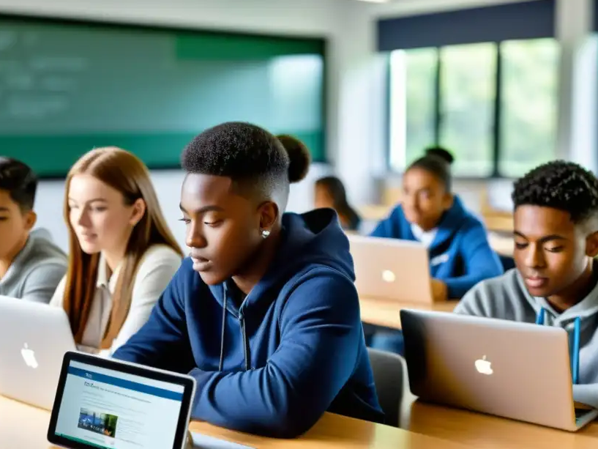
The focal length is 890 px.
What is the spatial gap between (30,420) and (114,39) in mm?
5572

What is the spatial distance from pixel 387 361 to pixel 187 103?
5.60 meters

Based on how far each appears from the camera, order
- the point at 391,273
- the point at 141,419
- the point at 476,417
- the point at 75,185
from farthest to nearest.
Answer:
the point at 391,273 → the point at 75,185 → the point at 476,417 → the point at 141,419

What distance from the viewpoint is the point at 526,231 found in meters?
2.16

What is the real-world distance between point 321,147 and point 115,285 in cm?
648

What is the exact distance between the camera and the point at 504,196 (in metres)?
7.45

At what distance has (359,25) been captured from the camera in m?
8.74

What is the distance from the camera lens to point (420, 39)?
8374 mm

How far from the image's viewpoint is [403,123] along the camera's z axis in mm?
8915

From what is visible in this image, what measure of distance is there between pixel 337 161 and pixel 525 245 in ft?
21.7

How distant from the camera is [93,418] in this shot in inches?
61.5

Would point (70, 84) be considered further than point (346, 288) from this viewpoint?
Yes

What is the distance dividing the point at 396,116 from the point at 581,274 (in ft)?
22.9

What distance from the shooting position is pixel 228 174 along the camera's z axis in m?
1.73

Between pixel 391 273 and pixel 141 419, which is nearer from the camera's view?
pixel 141 419

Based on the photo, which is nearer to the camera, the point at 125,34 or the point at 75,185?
the point at 75,185

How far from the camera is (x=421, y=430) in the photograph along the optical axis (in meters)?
1.83

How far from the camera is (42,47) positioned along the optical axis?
21.6ft

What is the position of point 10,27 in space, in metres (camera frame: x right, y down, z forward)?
(-2.09, -1.42, 6.43)

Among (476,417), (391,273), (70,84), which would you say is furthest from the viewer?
(70,84)

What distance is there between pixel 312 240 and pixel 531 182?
2.20 feet

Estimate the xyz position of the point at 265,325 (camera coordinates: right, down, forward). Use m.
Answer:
(-0.07, 0.20, 1.81)

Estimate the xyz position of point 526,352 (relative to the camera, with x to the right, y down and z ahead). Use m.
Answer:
(0.45, 0.25, 1.76)
